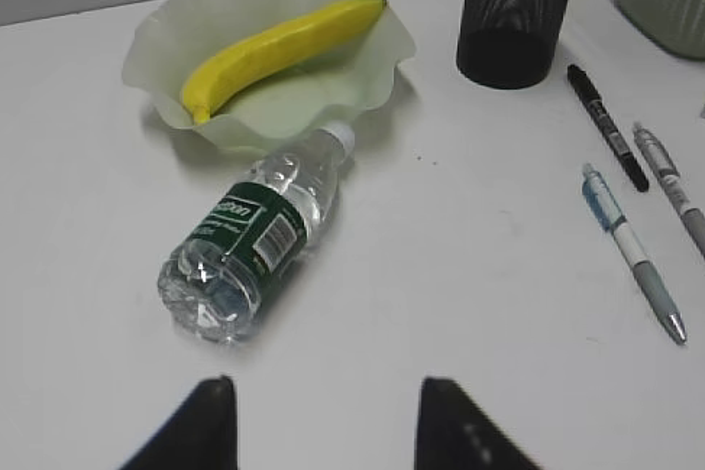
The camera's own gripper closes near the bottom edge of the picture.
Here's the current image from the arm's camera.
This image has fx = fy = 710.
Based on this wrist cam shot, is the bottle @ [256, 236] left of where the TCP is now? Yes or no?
Yes
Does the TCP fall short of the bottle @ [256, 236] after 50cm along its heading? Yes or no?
No
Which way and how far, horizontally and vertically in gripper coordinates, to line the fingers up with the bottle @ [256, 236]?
3.3cm to the left, 6.4cm down
